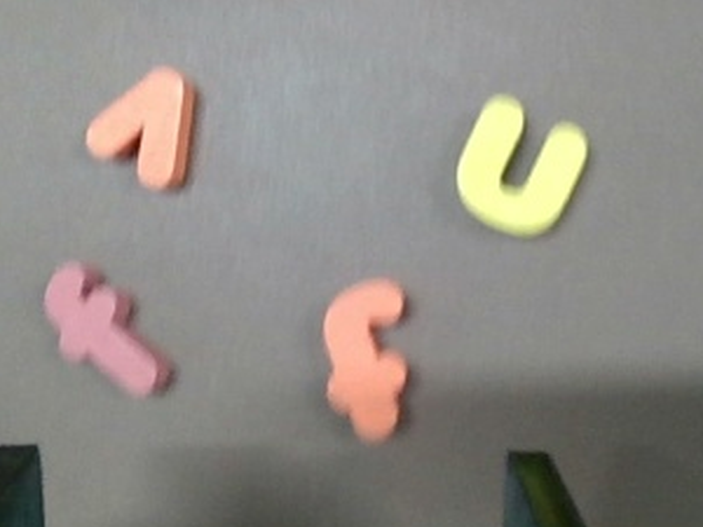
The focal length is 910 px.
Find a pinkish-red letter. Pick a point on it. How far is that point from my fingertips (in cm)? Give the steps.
Where the fingertips would meet: pixel (281, 481), depth: about 16.4 cm
Pinkish-red letter: pixel (104, 326), depth: about 20.2 cm
Ahead = object depth - fingertip depth = 20.2 - 16.4 = 3.8 cm
Right of the fingertips: about -4.2 cm
Down from the fingertips: about -2.1 cm
Total distance = sqrt(ahead^2 + right^2 + down^2) = sqrt(3.8^2 + (-4.2)^2 + (-2.1)^2) = 6.0 cm
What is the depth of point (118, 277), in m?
0.210
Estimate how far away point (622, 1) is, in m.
0.198
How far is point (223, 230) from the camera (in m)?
0.207
